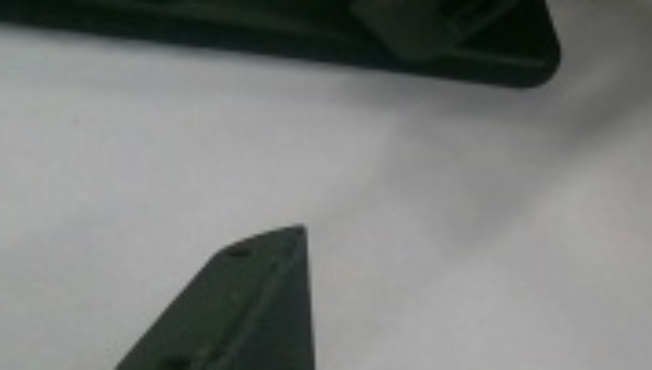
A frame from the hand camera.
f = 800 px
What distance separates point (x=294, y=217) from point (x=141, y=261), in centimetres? Close to 3.5cm.
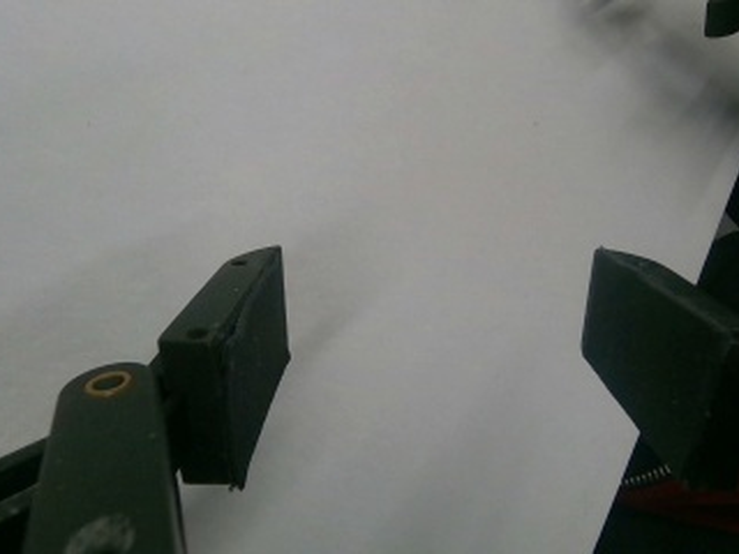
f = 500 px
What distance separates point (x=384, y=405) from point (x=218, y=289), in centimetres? Close to 8.4cm.
